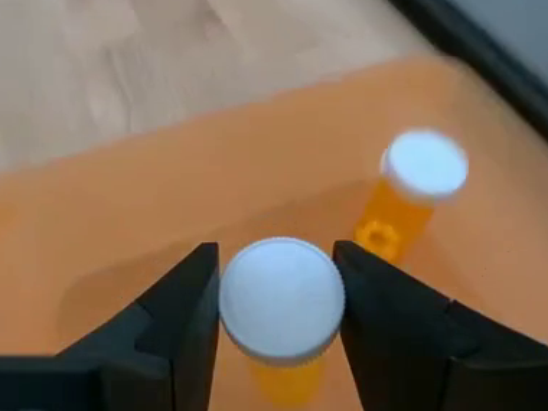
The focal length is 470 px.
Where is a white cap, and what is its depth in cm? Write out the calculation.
Pixel: (416, 192)
Opposite edges: (382, 165), (466, 165)
Apparent size = 466 - 382 = 84 px
Physical size ≈ 2.6 cm
Distance from the camera = focal length * physical size / apparent size = 470 * 2.6 / 84 = 14.5 cm
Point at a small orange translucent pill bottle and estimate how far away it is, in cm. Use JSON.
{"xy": [280, 307], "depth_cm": 9.2}
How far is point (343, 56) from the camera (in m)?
0.276
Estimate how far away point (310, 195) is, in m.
0.219
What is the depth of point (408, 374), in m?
0.069
